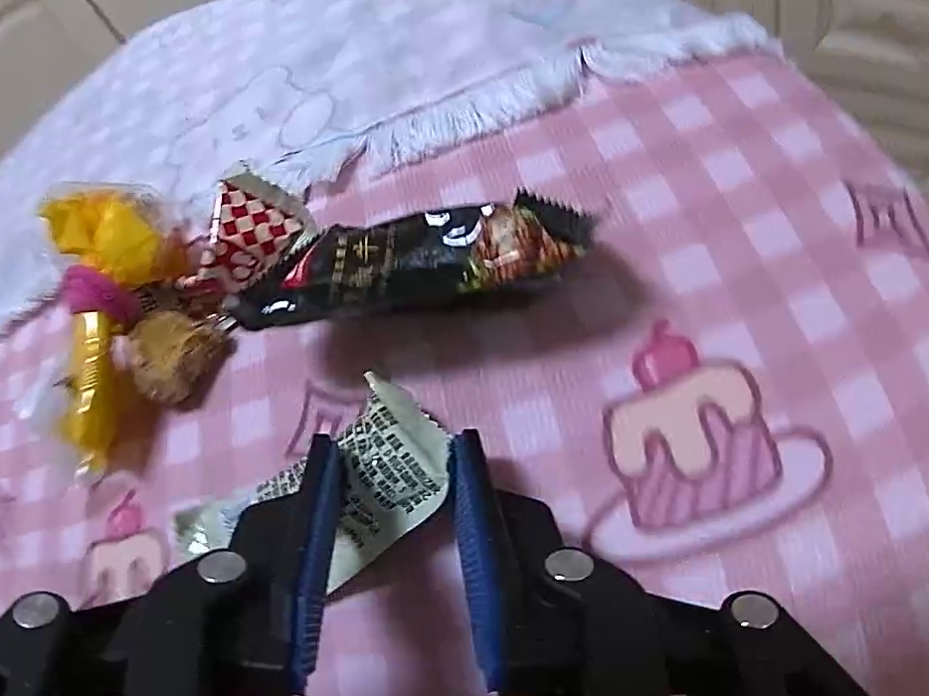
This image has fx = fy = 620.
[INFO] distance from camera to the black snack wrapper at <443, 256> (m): 0.15
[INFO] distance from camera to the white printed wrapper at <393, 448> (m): 0.12
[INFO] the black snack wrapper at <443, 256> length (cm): 9
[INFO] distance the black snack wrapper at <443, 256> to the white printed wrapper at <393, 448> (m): 0.05
